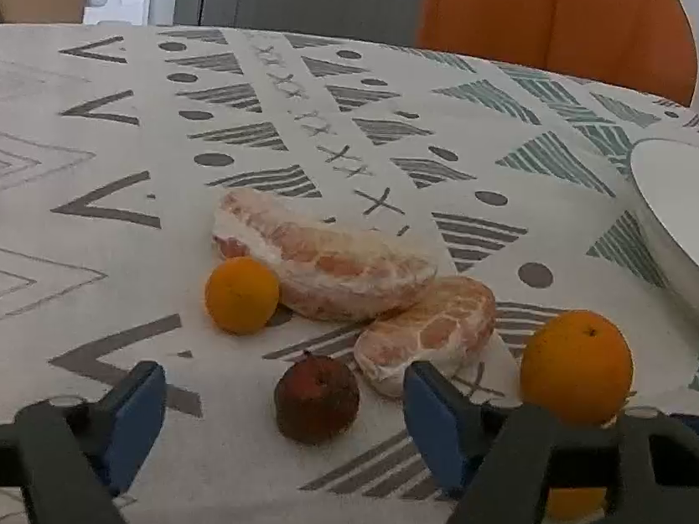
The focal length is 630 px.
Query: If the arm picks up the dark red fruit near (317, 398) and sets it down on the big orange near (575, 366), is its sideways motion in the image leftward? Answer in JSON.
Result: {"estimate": "no"}
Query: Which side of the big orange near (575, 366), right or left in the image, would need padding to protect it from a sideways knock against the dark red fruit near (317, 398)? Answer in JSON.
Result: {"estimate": "left"}
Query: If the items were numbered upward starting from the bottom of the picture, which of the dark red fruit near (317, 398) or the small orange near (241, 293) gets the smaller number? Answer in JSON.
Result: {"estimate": "the dark red fruit"}
